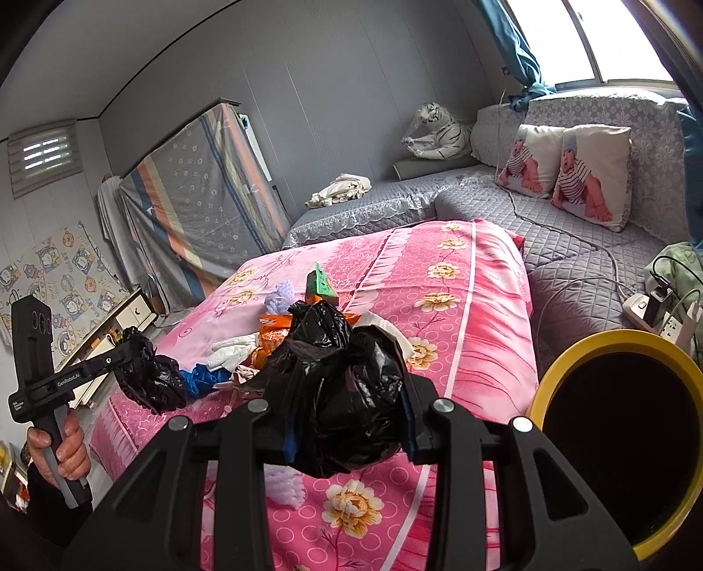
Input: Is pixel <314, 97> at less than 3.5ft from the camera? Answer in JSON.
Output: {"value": false}
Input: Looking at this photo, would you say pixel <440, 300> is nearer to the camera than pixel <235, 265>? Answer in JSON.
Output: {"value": true}
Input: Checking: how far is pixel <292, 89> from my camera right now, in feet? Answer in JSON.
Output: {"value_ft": 6.5}
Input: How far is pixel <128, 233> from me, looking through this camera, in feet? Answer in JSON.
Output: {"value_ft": 7.1}
